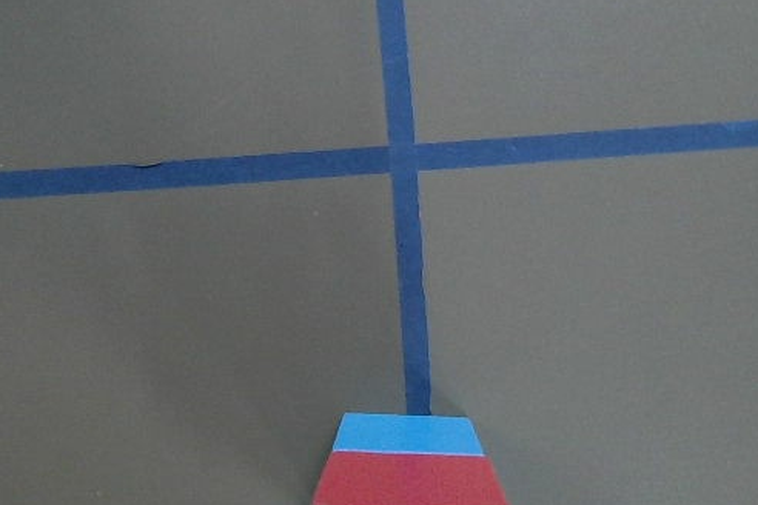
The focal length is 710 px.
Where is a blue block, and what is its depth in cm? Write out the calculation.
Pixel: (446, 428)
Opposite edges: (338, 431), (477, 437)
Apparent size = sqrt((477 - 338)^2 + (437 - 431)^2) = 139 px
Physical size ≈ 4.7 cm
Depth = focal length * physical size / apparent size = 710 * 4.7 / 139 = 24.0 cm
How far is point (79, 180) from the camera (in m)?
0.267
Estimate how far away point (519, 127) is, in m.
0.270
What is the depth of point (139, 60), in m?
0.266
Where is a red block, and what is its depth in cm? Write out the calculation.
Pixel: (367, 490)
Opposite edges: (317, 487), (505, 501)
Apparent size = sqrt((505 - 317)^2 + (501 - 487)^2) = 189 px
Physical size ≈ 5.1 cm
Depth = focal length * physical size / apparent size = 710 * 5.1 / 189 = 19.2 cm
